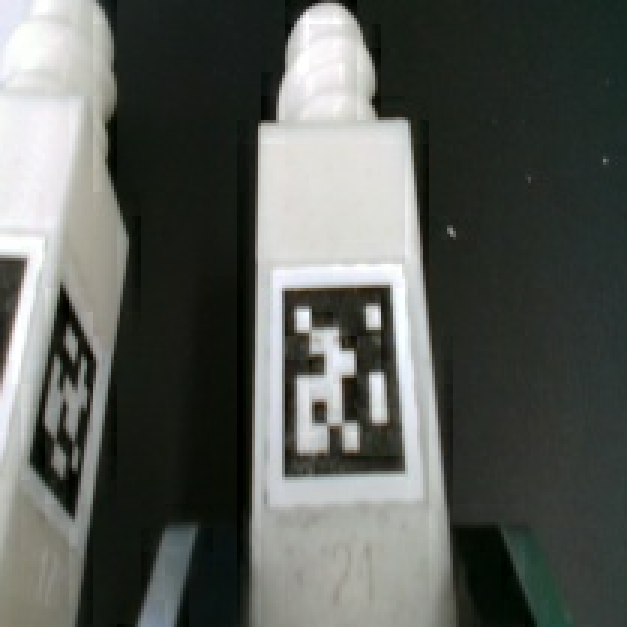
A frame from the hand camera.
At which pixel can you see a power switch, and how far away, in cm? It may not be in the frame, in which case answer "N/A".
N/A

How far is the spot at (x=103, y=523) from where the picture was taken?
9.8 centimetres

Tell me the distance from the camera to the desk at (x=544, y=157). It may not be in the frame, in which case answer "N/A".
13.4 centimetres

